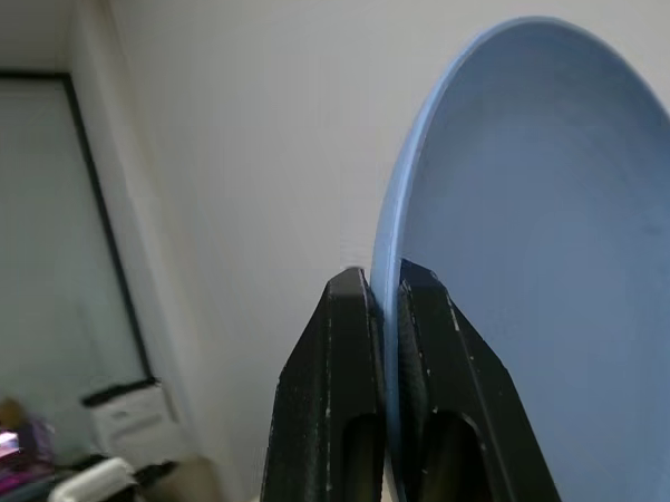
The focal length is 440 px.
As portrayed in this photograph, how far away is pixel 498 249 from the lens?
132 millimetres

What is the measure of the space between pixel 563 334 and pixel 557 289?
1.5 centimetres

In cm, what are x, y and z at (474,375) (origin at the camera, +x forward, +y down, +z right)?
(6.4, 1.8, 2.0)

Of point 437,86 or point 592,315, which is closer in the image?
point 437,86

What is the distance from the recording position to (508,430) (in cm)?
6.0

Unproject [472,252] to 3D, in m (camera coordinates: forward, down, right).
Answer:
(0.125, 0.001, 0.039)

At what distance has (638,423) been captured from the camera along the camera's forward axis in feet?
0.53

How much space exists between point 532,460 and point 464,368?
0.01 meters

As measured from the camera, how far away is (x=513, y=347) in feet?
0.43

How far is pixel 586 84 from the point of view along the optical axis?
15.1 centimetres

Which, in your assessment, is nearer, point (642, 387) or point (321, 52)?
point (642, 387)

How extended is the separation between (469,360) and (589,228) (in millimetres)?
123

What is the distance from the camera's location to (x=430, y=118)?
0.09 m

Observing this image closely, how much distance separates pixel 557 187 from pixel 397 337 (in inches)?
4.23

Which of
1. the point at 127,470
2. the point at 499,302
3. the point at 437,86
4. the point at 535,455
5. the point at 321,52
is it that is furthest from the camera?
the point at 321,52

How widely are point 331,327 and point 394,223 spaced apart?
2.3 cm

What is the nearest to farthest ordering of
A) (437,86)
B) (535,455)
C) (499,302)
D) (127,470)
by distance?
(535,455) < (437,86) < (499,302) < (127,470)

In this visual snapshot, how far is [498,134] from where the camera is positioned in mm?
133

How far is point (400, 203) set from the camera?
0.266ft

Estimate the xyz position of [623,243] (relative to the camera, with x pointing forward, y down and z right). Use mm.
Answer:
(172, -3, 114)

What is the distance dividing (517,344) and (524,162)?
0.189 feet

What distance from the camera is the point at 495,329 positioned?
0.13 metres
